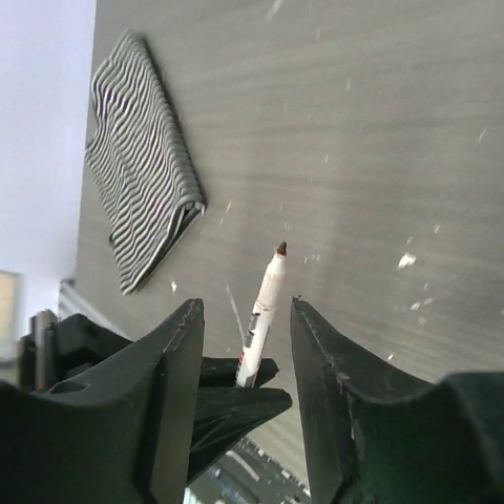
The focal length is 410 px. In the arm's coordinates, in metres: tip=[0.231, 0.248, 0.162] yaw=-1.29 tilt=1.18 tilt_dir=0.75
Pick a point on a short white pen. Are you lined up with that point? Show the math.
Short white pen: at (268, 298)
Where the gripper would land if lowered vertically: (425, 301)
Gap right in the picture ≈ -0.014 m
Gap up in the picture ≈ 0.002 m
Picture right, in the arm's axes = (cos(yaw), sin(yaw)) = (cos(-1.29), sin(-1.29)) = (0.277, -0.961)
Picture up, in the arm's axes = (-sin(yaw), cos(yaw)) = (0.961, 0.277)
Move = gap right × picture right + gap up × picture up = -0.014 × (0.277, -0.961) + 0.002 × (0.961, 0.277) = (-0.002, 0.014) m
New position = tip + move = (0.231, 0.248) + (-0.002, 0.014) = (0.229, 0.262) m
Length of the move = √((-0.002)² + 0.014²) = 0.014 m
Lined up (within 0.02 m)? 0.014 < 0.02, so yes
